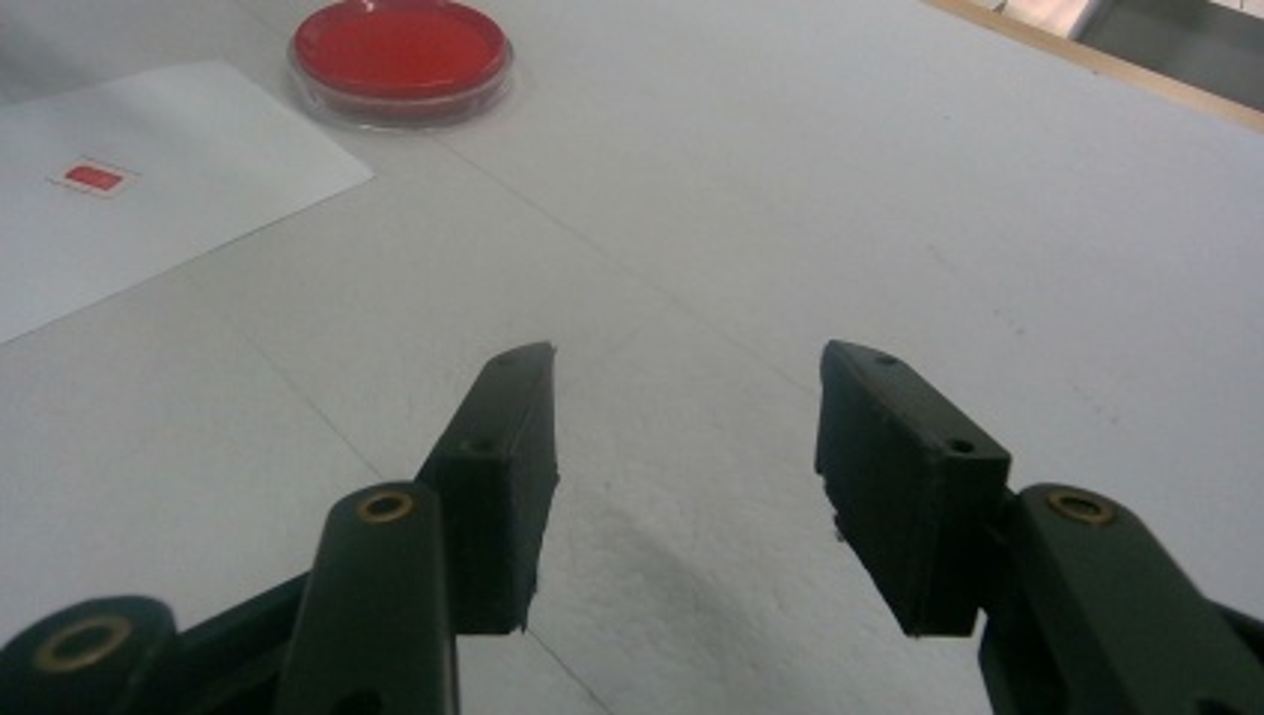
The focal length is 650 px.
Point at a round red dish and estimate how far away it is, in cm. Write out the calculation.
Location: (400, 61)
Opposite edges: (293, 62), (508, 62)
Size in pixels = 508 - 293 = 215 px
Physical size ≈ 7.3 cm
Depth = focal length · physical size / size in pixels = 650 · 7.3 / 215 = 22.1 cm
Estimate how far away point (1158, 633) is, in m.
0.052
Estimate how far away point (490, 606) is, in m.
0.074
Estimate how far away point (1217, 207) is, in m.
0.259
